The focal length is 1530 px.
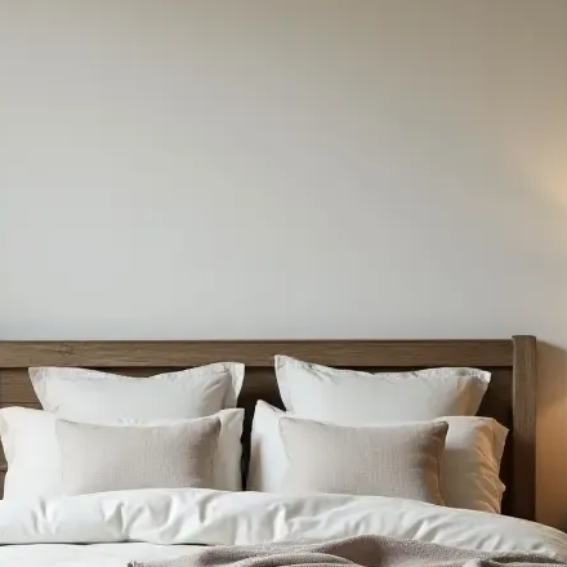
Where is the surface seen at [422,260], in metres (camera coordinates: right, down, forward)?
(0.45, -0.07, 5.03)

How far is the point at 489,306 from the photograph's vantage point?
198 inches

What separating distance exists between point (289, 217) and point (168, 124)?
0.50m

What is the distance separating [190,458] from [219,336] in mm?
677

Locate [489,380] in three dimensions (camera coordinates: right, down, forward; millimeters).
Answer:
(653, 311, 4904)

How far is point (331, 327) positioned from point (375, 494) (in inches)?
33.0

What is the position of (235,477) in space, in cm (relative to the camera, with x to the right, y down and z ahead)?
(-15, 59, 460)

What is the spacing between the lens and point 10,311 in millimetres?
4995

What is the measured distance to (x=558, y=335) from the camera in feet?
16.5

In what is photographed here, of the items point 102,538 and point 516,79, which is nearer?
point 102,538

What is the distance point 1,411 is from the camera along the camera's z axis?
15.8 feet

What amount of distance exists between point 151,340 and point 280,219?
0.58 metres

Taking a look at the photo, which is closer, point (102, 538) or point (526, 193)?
point (102, 538)

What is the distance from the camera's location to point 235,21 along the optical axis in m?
5.02

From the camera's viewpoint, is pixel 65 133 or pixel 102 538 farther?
pixel 65 133

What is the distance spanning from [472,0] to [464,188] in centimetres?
61

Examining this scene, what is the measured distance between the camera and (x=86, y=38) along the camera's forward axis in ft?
16.4

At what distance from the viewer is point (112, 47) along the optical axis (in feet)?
16.4

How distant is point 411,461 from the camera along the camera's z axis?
437 centimetres

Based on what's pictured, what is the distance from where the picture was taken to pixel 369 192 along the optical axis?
5028mm

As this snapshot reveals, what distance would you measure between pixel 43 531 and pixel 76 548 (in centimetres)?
16
